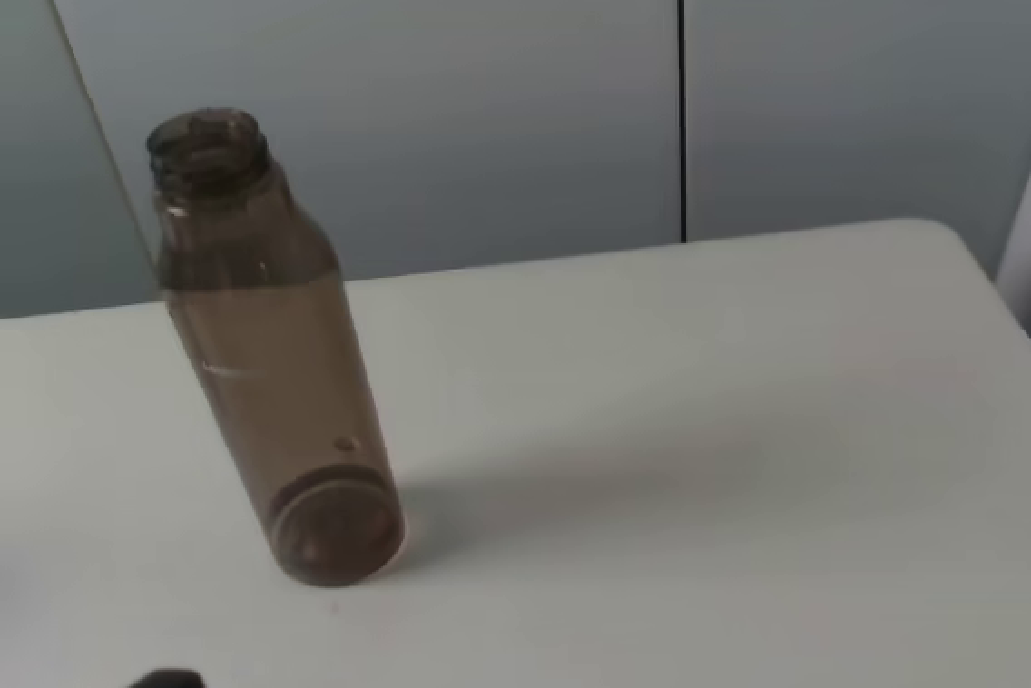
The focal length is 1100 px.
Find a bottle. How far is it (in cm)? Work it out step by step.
Pixel: (247, 271)
Edges: (198, 375), (348, 315)
Size in pixels = √((348 − 198)² + (375 − 315)²) = 162 px
True size ≈ 6.0 cm
Depth = focal length × true size ÷ size in pixels = 1100 × 6.0 ÷ 162 = 40.7 cm
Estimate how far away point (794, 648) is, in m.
0.470
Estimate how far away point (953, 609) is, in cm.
48.4
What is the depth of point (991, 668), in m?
0.460
